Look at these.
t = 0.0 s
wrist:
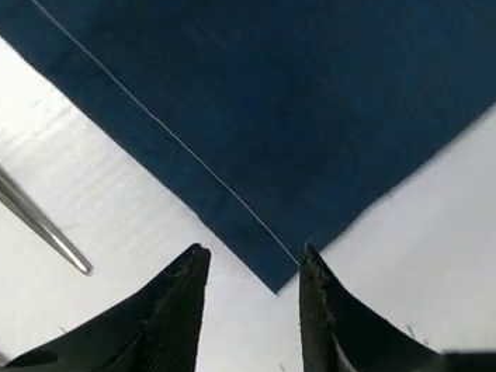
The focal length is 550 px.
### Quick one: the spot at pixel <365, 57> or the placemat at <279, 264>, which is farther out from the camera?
the placemat at <279, 264>

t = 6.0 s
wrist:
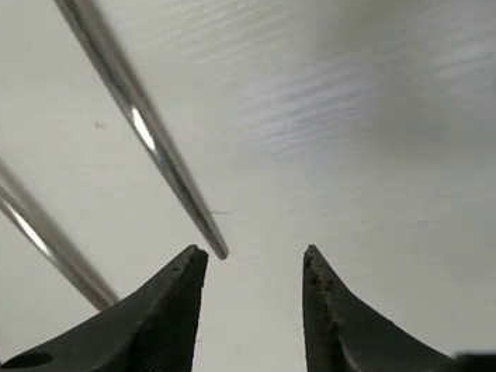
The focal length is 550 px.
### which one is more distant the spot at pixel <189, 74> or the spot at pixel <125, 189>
the spot at pixel <125, 189>

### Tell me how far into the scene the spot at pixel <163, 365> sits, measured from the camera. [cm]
9.7 centimetres

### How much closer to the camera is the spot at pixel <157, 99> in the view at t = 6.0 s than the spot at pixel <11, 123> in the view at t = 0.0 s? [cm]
3.6 centimetres

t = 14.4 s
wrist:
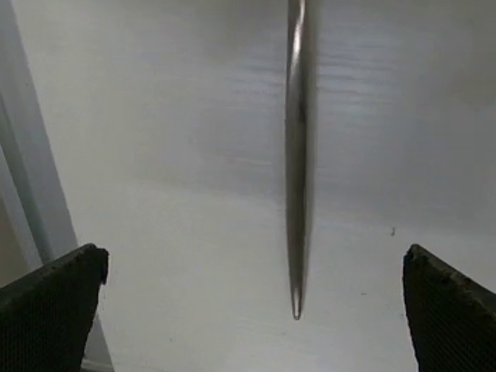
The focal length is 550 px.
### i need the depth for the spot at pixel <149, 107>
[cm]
19.5 centimetres

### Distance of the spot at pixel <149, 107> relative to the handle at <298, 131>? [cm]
5.3 centimetres

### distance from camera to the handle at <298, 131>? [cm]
18.6 centimetres

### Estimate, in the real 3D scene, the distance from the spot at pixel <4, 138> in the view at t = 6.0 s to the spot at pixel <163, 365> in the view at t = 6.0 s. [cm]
15.6 centimetres

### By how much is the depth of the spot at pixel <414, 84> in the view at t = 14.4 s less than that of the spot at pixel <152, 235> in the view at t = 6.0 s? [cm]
7.5 centimetres

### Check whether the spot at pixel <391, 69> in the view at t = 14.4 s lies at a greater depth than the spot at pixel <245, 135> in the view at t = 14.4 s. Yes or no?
no

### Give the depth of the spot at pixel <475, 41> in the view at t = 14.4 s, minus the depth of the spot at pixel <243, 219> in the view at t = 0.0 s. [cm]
-10.4 centimetres

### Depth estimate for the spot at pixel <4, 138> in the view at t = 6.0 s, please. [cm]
22.1 centimetres

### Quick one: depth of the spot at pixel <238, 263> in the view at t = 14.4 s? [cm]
23.5 centimetres

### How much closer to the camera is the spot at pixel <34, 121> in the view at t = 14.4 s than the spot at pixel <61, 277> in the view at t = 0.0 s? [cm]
4.0 centimetres

